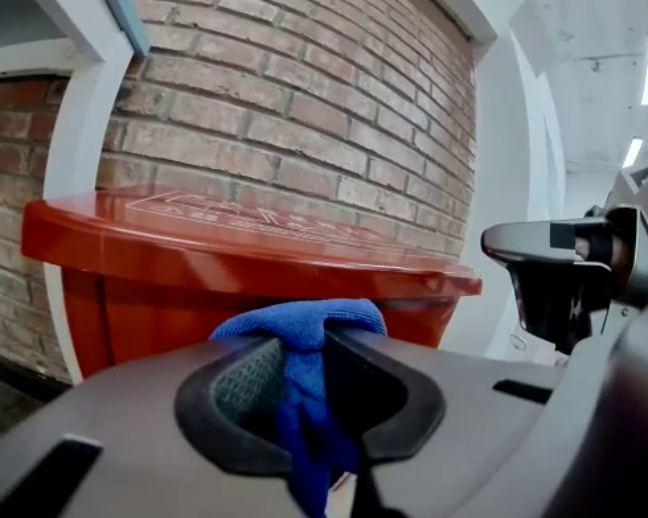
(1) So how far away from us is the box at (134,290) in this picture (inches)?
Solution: I'd estimate 2.7in.
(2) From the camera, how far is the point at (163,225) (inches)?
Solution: 2.9in from the camera.
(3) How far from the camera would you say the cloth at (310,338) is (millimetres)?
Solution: Depth: 100mm.
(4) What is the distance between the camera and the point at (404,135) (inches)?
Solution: Around 15.7in.
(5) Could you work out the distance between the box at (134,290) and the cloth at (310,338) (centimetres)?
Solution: roughly 8.7cm
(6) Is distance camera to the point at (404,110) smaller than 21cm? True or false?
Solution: False
